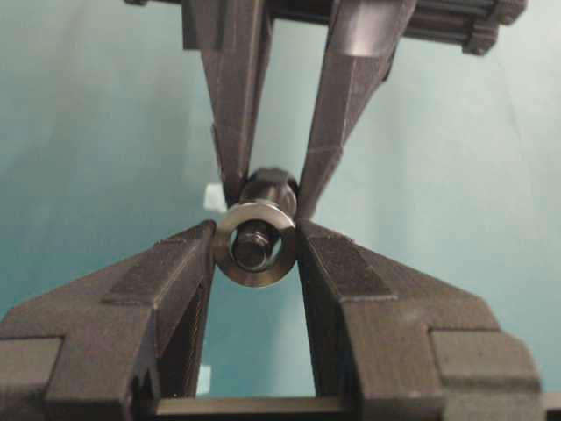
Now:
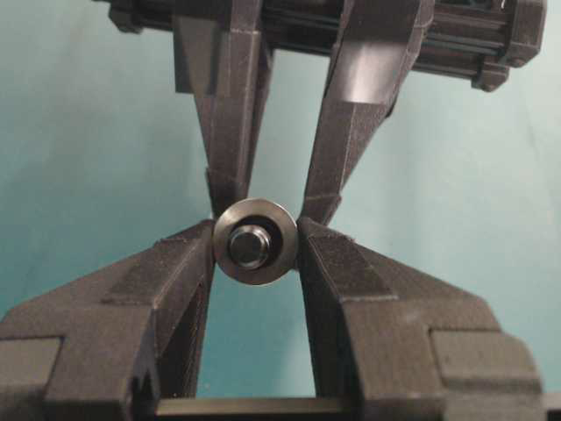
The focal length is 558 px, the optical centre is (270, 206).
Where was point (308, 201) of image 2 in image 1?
[311, 154]
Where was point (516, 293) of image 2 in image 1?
[509, 277]
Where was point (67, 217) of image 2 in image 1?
[70, 197]
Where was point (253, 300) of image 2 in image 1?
hidden
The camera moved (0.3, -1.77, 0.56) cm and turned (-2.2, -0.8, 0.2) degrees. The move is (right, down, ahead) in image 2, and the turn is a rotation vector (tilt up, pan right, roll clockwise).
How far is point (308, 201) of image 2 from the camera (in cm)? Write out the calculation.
Match in image 1: (311, 154)
Lens distortion: small
Without the rotation = (311, 154) rotated by (2.2, 0.8, -0.2) degrees = (319, 132)
Shift in y = 132 − 201 = -69 px
Pixels from centre = 132 − 206 = -74 px
Depth = (focal length × move down − pixels from centre × move ahead) / shift = (558 × (-1.77) − (-74) × 0.56) / (-69) = (-987.66 − (-41.44)) / (-69) = -946.22 / (-69) = 13.7 cm
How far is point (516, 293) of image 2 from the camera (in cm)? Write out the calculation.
Match in image 1: (509, 277)
Lens distortion: small
Without the rotation = (509, 277) rotated by (2.2, 0.8, -0.2) degrees = (517, 255)
Shift in y = 255 − 293 = -38 px
Pixels from centre = 255 − 206 = 49 px
Depth = (focal length × move down − pixels from centre × move ahead) / shift = (558 × (-1.77) − 49 × 0.56) / (-38) = (-987.66 − 27.44) / (-38) = -1015.1 / (-38) = 26.7 cm
